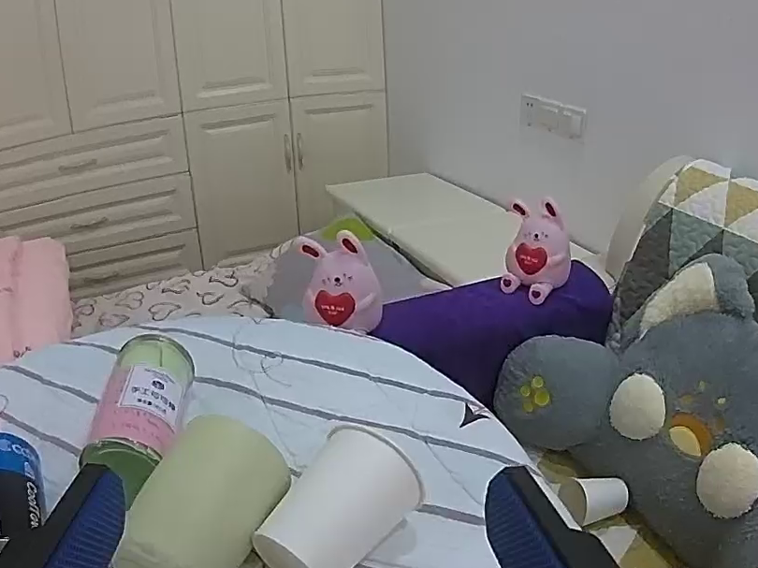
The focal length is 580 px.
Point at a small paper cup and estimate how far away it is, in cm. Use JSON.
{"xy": [594, 496], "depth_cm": 68.1}
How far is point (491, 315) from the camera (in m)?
0.860
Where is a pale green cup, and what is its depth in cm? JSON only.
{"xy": [203, 519], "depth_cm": 29.7}
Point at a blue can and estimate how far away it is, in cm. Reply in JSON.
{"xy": [0, 501], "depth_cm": 30.7}
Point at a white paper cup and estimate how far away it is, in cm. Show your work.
Position in the image: (342, 510)
Edges: (300, 476), (374, 550)
Span in pixels = √((374 − 300)² + (550 − 476)²) = 105 px
True span ≈ 5.9 cm
Distance = focal length × true span ÷ span in pixels = 580 × 5.9 ÷ 105 = 32.6 cm
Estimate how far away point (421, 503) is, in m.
0.332
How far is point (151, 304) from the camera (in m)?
1.594
